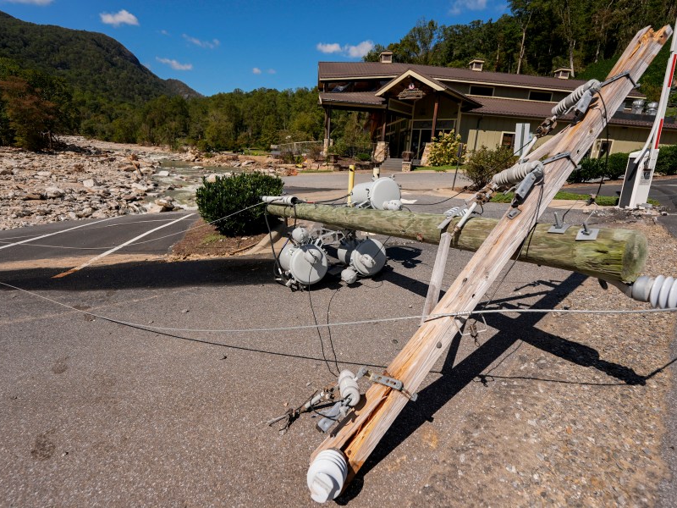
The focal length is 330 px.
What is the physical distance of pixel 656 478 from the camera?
2876 mm

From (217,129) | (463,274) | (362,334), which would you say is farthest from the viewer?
(217,129)

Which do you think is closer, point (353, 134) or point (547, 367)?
point (547, 367)

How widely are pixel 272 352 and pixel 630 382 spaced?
4.49 meters

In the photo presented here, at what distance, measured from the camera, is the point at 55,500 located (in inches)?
106

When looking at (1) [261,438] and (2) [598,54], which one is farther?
(2) [598,54]

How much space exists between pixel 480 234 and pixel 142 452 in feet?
14.3

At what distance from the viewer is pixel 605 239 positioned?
3.21m

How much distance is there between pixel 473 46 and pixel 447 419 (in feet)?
270

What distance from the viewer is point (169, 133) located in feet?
249

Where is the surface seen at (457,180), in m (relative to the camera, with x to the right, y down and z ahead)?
(7.39, -4.60, 21.15)

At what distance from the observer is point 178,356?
476 centimetres

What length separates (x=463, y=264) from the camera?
822 cm

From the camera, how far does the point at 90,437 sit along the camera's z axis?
3347 millimetres

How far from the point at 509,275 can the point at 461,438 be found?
193 inches

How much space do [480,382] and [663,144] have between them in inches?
1478

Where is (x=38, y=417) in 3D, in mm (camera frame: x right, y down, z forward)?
(-3408, 1856, 3588)

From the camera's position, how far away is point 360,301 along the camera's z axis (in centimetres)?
647

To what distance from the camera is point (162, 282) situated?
295 inches

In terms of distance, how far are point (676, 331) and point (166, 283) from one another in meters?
9.23

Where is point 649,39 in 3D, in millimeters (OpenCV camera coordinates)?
(3780, -2619, 4236)

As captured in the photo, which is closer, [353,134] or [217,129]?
[353,134]

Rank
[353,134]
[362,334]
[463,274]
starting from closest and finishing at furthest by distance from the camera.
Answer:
1. [463,274]
2. [362,334]
3. [353,134]
